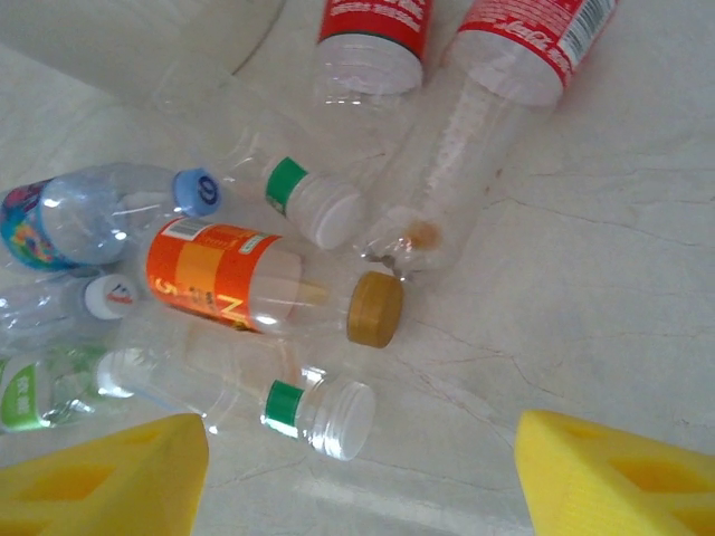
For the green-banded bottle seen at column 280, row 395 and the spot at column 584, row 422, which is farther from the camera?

green-banded bottle seen at column 280, row 395

